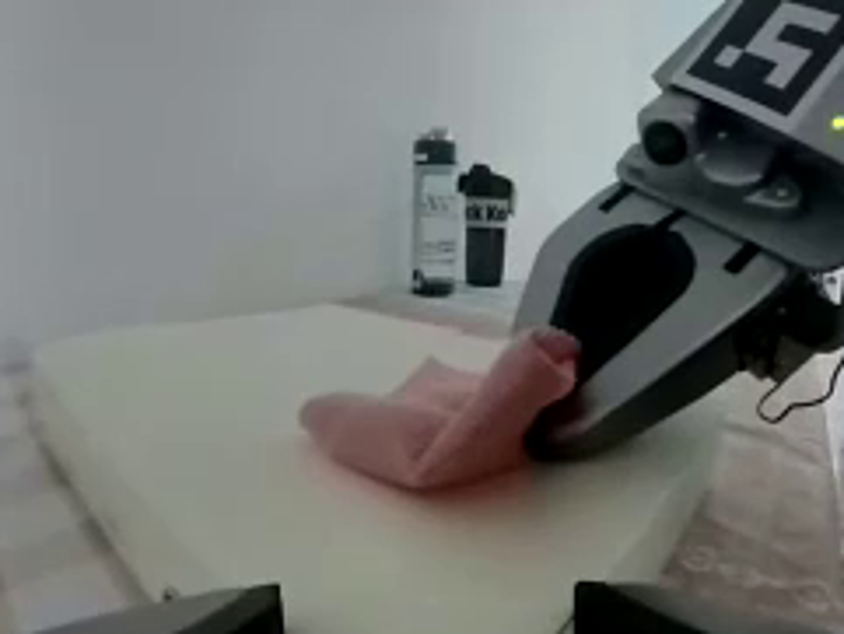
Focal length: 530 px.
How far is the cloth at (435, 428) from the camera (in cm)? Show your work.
Real span ≈ 8.3 cm
Endpoints: (331, 460), (573, 387)
Span in pixels = √((573 - 331)² + (460 - 387)²) = 253 px
Distance = focal length · real span / span in pixels = 530 · 8.3 / 253 = 17.4 cm
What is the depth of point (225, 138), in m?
0.623
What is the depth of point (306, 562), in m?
0.113
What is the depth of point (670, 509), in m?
0.142
